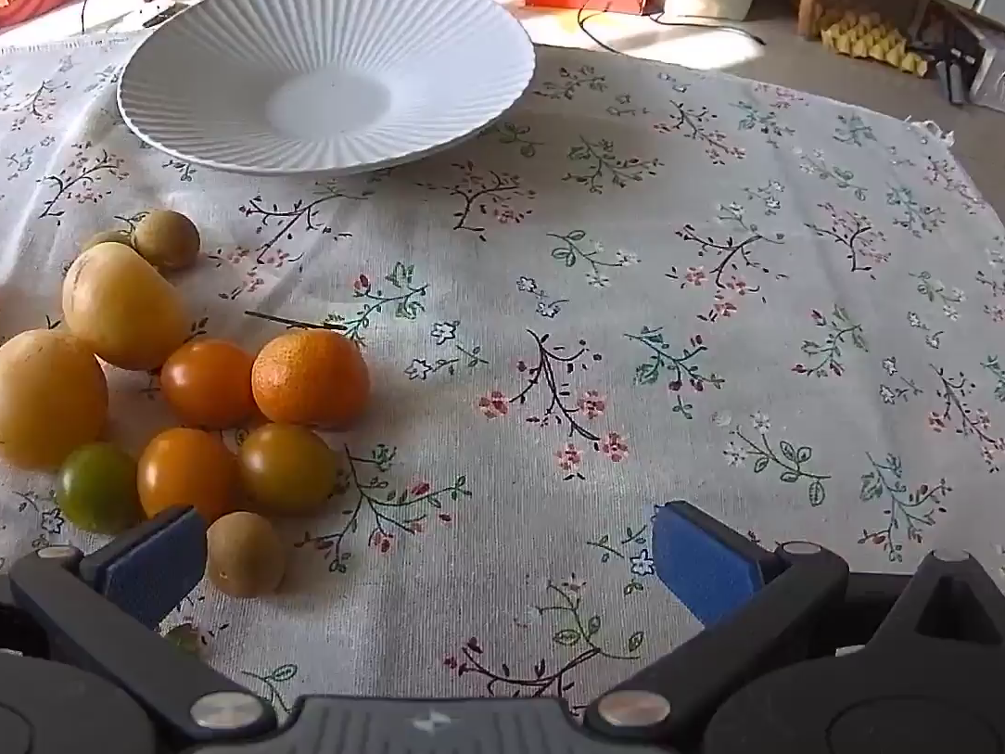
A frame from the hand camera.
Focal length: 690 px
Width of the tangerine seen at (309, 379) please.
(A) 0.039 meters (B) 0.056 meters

A

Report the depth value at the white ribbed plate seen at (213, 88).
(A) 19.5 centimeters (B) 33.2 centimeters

B

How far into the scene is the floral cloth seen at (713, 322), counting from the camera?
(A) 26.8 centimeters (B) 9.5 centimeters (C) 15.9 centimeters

A

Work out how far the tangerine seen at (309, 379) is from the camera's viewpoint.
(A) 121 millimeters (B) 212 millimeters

B

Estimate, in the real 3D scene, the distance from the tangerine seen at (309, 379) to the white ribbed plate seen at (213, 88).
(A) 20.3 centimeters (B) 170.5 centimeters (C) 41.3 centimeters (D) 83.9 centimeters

A

